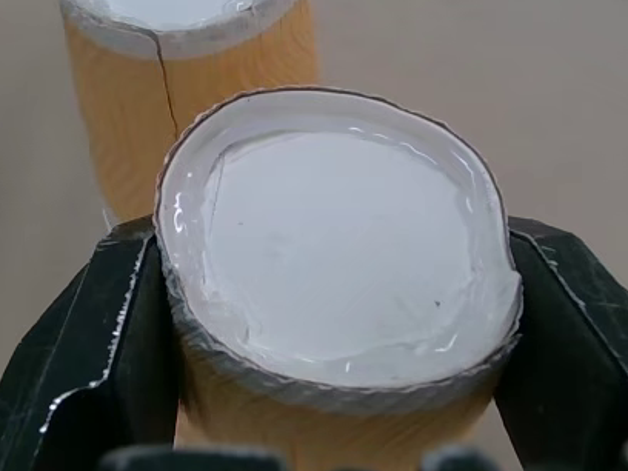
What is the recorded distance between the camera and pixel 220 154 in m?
0.09

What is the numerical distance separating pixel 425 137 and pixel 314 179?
0.065ft

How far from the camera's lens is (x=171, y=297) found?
0.08 metres

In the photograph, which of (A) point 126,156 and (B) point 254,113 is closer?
(B) point 254,113

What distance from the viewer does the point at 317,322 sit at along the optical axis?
2.96 inches

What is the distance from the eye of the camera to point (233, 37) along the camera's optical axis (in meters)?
0.12

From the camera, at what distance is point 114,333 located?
0.211ft

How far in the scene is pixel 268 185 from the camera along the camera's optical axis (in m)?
0.09

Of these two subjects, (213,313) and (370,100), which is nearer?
(213,313)

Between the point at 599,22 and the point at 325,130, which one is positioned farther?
the point at 599,22

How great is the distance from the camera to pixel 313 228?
3.38 inches

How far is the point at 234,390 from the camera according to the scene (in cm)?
7.3

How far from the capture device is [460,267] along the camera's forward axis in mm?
81

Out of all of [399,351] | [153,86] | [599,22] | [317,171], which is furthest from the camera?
[599,22]

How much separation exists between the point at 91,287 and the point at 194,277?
0.01 meters

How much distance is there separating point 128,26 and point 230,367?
0.08 metres

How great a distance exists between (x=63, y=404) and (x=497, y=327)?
0.162 ft

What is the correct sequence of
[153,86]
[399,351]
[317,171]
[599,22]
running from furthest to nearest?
[599,22]
[153,86]
[317,171]
[399,351]

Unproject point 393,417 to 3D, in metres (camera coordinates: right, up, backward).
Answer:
(0.009, -0.021, -0.071)

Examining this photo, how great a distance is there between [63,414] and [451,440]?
4.7 cm

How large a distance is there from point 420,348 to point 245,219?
3.0 cm

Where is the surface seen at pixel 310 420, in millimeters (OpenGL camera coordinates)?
(0, -21, -71)

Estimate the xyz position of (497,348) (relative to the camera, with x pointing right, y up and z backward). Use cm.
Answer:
(2.2, -1.3, -7.4)
